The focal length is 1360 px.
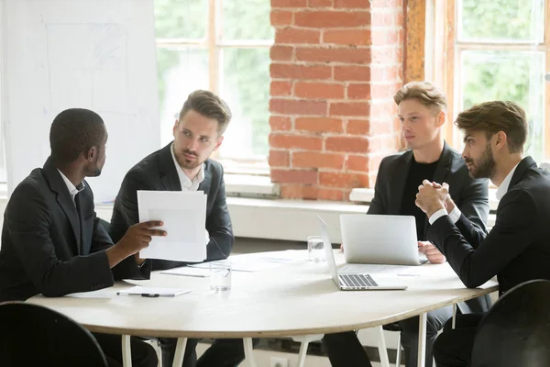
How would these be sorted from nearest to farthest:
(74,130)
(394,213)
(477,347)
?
(477,347) < (74,130) < (394,213)

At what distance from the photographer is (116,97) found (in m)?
7.08

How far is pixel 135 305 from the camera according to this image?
4.39 m

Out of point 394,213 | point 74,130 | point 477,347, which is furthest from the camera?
point 394,213

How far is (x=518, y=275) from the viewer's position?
186 inches

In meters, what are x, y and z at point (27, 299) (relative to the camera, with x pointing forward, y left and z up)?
(4.61, 0.84, -0.39)

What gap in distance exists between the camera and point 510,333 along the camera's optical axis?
3993mm

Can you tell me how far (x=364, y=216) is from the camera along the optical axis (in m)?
5.28

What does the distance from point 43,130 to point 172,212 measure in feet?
8.98

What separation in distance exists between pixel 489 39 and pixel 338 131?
2.99ft

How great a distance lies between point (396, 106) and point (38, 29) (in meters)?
1.94

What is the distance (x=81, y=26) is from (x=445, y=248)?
9.37 feet

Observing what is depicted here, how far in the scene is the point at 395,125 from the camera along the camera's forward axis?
24.2ft

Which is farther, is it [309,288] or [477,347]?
[309,288]

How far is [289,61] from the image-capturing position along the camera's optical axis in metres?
7.20

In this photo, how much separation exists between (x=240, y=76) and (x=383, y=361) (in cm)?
295

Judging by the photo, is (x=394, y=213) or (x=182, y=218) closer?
(x=182, y=218)

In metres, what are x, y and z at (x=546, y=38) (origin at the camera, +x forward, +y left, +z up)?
(6.64, -1.33, 0.71)

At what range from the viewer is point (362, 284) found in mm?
4813

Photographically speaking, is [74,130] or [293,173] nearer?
[74,130]

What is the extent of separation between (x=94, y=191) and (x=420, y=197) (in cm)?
247

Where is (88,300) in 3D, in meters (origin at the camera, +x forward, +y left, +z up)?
(4.47, 0.61, -0.38)

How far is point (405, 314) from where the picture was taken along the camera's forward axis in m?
4.27
